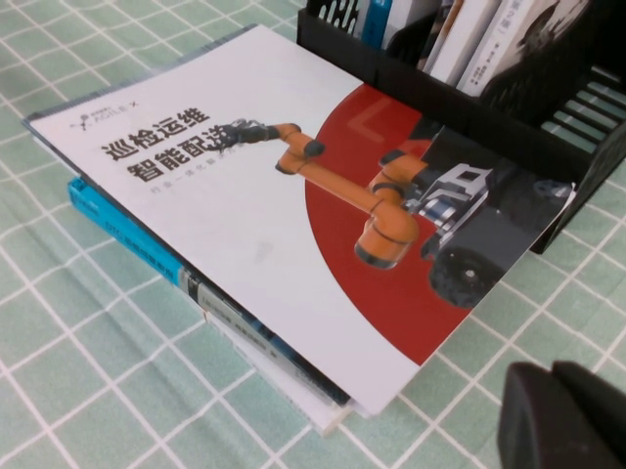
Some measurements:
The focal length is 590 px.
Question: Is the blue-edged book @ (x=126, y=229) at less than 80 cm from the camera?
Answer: yep

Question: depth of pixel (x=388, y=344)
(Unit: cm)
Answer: 30.4

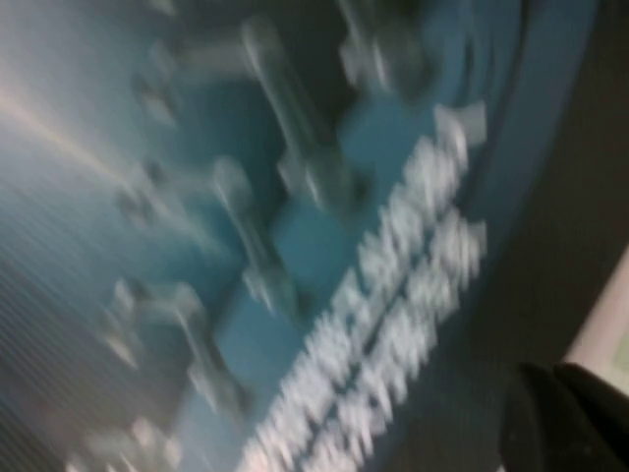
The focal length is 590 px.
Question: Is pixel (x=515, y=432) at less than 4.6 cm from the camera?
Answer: nope

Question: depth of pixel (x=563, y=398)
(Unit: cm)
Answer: 9.7

